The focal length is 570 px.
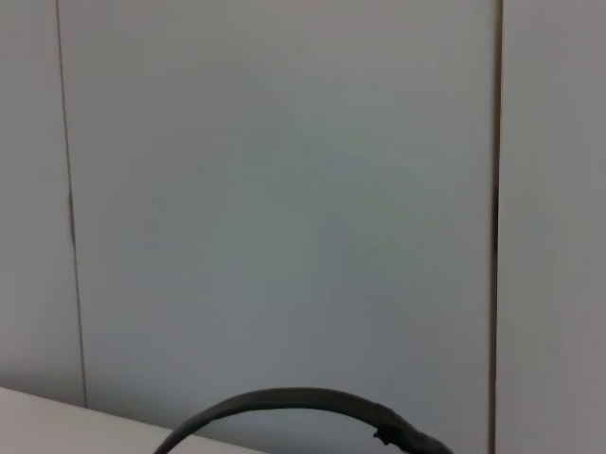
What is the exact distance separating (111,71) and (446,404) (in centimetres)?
38.6

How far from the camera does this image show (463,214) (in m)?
0.378

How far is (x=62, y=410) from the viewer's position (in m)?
0.539

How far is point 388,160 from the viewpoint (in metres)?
0.396

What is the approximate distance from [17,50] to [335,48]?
0.330 meters

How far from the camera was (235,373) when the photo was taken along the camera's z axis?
483 millimetres

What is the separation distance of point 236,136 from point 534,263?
23.8cm

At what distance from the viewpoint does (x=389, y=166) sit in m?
0.397

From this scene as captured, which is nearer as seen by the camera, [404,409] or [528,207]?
[528,207]

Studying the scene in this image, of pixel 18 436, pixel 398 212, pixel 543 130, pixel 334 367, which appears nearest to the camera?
pixel 543 130

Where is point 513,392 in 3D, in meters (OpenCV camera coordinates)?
(0.133, 0.108, 0.378)

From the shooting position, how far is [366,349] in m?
0.424

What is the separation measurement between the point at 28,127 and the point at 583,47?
0.480m

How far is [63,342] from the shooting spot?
0.571 metres

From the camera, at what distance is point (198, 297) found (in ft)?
1.610

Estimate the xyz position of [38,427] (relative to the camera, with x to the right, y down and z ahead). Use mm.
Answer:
(-237, 174, 507)

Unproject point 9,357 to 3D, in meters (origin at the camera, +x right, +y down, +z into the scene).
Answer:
(-0.313, 0.135, 0.605)

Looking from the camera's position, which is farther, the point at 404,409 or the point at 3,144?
the point at 3,144

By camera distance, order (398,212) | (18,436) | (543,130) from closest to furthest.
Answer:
1. (543,130)
2. (398,212)
3. (18,436)

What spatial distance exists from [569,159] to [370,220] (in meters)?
0.133

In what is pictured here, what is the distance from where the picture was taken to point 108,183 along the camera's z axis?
1.709 ft

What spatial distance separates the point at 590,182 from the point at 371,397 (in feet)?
0.700

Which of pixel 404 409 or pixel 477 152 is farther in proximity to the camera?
pixel 404 409
